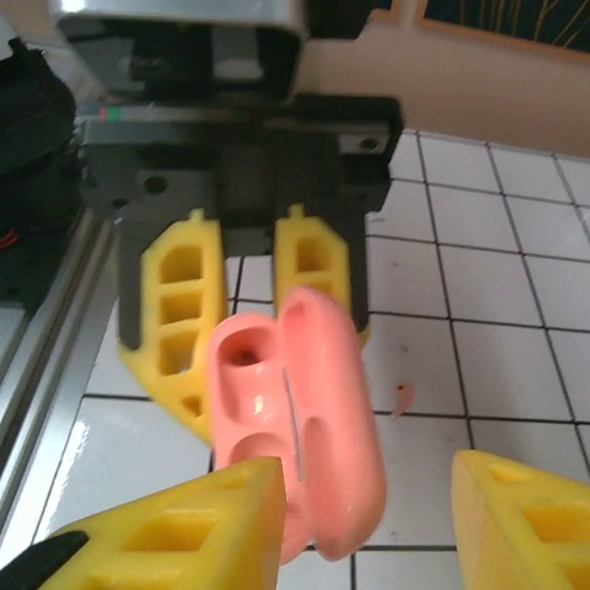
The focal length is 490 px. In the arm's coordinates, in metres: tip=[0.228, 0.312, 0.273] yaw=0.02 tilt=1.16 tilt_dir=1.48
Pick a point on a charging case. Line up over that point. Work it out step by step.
Charging case: at (302, 432)
Where the gripper would land: (361, 487)
Gap right in the picture ≈ -0.012 m
Gap up in the picture ≈ 0.015 m
Picture right, in the arm's axes = (cos(yaw), sin(yaw)) = (cos(0.02), sin(0.02)) = (1.000, 0.020)
Picture up, in the arm's axes = (-sin(yaw), cos(yaw)) = (-0.020, 1.000)
Move = gap right * picture right + gap up * picture up = -0.012 * (1.000, 0.020) + 0.015 * (-0.020, 1.000) = (-0.012, 0.015) m
New position = tip + move = (0.228, 0.312) + (-0.012, 0.015) = (0.216, 0.327) m
Length of the move = sqrt((-0.012)^2 + 0.015^2) = 0.019 m
Lined up to begin with (within 0.02 m)? 0.019 < 0.02, so yes
